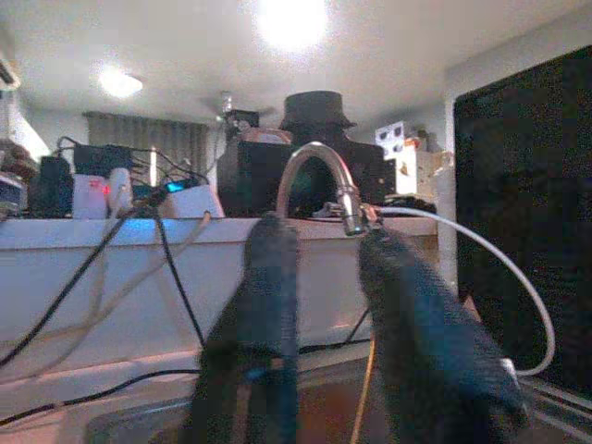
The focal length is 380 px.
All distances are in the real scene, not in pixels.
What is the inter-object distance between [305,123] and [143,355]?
48.0 centimetres

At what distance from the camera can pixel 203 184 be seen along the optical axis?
526 mm

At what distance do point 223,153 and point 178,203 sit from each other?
0.235 metres

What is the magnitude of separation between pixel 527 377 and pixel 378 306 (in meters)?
0.583

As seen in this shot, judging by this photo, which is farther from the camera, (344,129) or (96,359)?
(344,129)

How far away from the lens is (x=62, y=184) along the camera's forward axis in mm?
473

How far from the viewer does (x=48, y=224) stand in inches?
17.81

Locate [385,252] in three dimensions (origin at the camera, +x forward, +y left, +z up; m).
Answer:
(0.086, -0.020, -0.006)

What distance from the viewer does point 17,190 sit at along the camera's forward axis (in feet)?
1.465

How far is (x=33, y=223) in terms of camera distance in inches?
17.55

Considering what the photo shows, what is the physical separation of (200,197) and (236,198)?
102 millimetres

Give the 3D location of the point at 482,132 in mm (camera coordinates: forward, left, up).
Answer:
(535, -261, 137)

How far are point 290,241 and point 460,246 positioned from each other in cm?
58.1

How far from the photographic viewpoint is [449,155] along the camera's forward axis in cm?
57.9

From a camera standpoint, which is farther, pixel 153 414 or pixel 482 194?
pixel 482 194

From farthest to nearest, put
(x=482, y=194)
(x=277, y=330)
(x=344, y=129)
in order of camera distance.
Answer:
(x=344, y=129), (x=482, y=194), (x=277, y=330)

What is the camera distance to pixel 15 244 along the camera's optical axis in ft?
1.444

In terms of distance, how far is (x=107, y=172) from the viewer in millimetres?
488

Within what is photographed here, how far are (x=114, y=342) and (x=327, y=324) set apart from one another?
0.348m

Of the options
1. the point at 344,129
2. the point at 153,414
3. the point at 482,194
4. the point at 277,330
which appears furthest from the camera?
the point at 344,129

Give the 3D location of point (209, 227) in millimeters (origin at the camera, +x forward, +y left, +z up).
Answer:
(551, 132, 1)

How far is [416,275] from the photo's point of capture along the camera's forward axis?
0.241 feet
